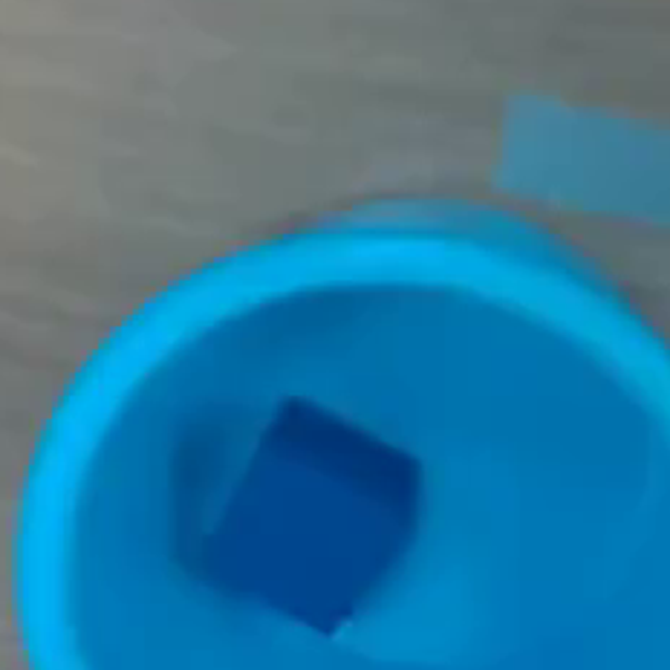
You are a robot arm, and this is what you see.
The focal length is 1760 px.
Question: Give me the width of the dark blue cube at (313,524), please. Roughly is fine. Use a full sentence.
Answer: The dark blue cube at (313,524) measures 3 centimeters across.

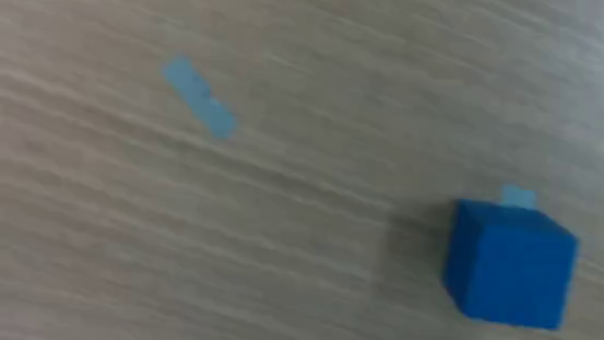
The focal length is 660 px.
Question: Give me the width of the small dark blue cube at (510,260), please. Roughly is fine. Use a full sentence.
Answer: The small dark blue cube at (510,260) measures 3 centimeters across.

